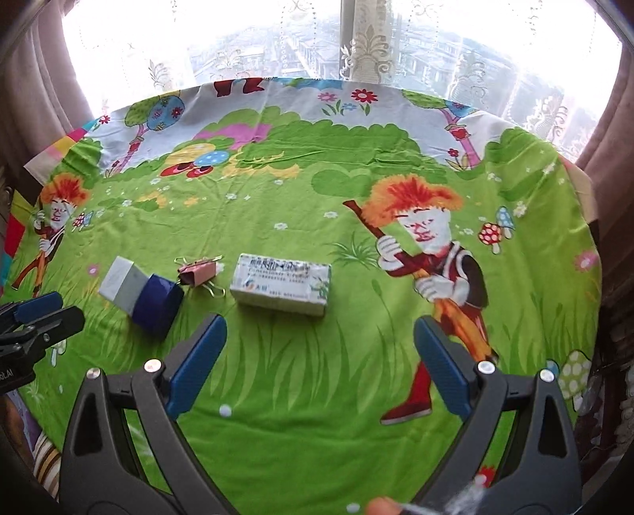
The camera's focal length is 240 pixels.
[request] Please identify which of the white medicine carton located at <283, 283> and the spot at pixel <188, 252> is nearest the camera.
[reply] The white medicine carton located at <283, 283> is nearer the lens.
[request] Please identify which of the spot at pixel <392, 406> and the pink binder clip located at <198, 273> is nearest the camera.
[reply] The spot at pixel <392, 406> is nearer the lens.
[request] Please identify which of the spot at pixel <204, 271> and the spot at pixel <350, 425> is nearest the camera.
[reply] The spot at pixel <350, 425> is nearer the lens.
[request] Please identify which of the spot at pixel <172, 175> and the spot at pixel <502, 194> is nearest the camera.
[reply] The spot at pixel <502, 194> is nearer the lens.
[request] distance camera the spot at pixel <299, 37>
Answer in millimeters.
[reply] Somewhere near 335 millimeters.
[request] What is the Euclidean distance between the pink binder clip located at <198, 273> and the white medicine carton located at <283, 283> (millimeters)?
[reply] Estimated: 72 millimeters.
